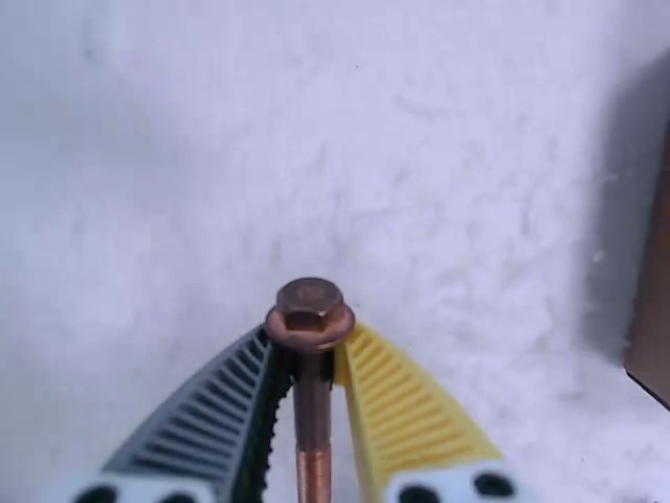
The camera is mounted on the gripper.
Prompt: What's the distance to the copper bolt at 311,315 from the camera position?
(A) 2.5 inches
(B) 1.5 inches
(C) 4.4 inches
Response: (C)

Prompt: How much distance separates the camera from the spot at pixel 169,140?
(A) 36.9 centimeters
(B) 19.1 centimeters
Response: (B)

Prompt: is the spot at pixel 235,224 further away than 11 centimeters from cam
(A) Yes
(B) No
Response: (A)

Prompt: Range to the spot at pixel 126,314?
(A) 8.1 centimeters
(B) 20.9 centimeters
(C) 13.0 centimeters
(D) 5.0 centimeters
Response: (B)

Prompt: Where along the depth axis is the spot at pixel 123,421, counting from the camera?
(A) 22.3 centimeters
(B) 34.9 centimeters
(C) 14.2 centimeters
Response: (A)

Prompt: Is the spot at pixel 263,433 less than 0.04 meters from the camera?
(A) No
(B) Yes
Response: (A)

